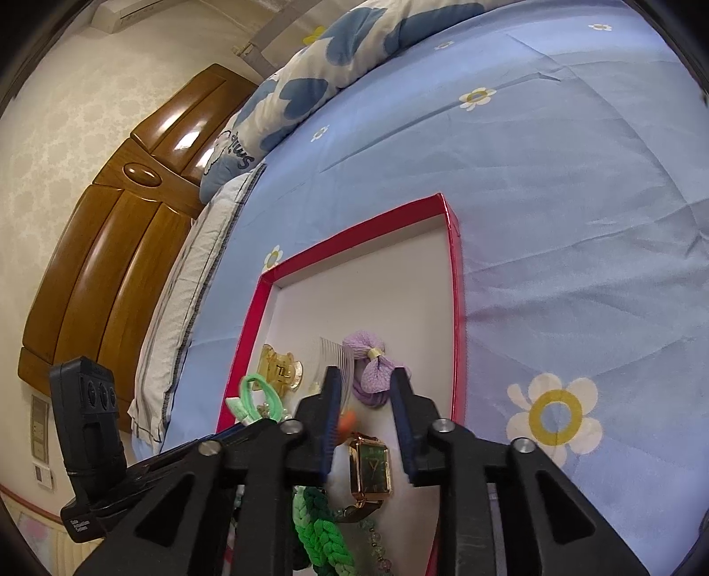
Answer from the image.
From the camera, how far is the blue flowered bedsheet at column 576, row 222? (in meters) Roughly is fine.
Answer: I'd say 0.11 meters.
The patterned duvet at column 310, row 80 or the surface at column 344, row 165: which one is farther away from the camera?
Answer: The patterned duvet at column 310, row 80, by depth.
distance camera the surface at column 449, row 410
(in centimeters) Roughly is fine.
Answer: The camera is 13 centimeters from the surface at column 449, row 410.
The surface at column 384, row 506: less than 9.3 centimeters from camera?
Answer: no
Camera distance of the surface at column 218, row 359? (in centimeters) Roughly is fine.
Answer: About 34 centimeters.
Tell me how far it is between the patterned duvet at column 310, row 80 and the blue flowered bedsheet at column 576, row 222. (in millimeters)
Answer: That's roughly 719 millimeters.
